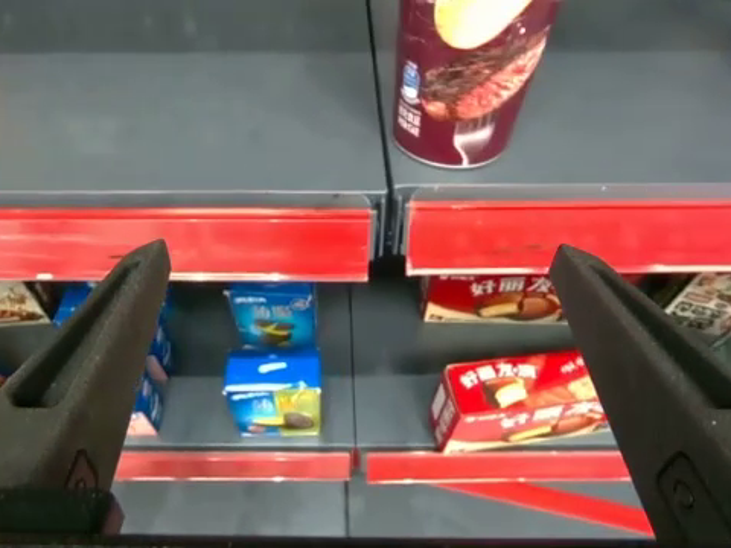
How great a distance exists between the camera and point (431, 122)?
254 millimetres

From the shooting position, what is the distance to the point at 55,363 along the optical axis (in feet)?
0.26

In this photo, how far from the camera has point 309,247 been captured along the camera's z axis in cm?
26.2

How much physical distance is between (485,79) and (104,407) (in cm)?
21.4

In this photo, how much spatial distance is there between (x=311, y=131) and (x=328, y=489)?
28.10 inches

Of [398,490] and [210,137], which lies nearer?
[210,137]

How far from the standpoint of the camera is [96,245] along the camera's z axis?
253 millimetres

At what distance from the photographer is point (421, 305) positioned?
0.67 m

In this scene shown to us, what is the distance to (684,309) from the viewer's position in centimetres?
64.6

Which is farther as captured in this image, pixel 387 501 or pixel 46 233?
pixel 387 501

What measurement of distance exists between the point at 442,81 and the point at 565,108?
0.11 meters

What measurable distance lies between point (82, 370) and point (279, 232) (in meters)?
0.18

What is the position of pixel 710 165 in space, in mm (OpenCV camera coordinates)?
(184, -58, 280)

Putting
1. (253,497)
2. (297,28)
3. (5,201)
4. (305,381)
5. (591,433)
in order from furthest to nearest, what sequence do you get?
(253,497) → (591,433) → (305,381) → (297,28) → (5,201)

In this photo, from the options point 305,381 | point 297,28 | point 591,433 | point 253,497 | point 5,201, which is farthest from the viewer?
point 253,497

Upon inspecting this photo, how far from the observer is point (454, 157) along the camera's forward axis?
0.27 meters

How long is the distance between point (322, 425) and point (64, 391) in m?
0.53

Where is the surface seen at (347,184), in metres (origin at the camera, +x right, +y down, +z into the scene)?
(-0.010, -0.046, 0.262)

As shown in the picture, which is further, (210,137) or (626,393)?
(210,137)

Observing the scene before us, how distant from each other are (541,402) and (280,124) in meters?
0.38

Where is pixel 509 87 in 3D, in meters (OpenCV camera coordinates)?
(0.067, -0.088, 0.240)

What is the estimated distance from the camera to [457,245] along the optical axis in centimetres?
26.9

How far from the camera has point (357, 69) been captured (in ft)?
1.07
